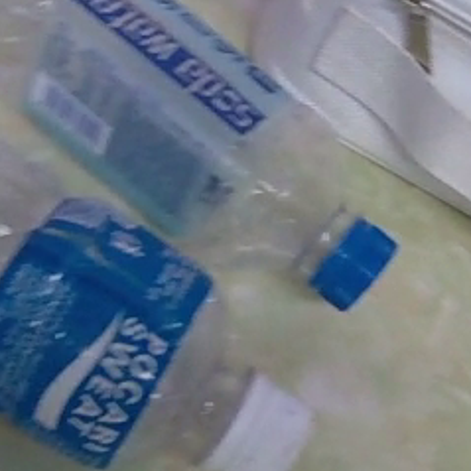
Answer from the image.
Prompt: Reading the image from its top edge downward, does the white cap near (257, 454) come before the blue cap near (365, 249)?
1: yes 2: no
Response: 2

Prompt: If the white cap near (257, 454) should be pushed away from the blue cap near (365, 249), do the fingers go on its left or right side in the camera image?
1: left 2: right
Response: 2

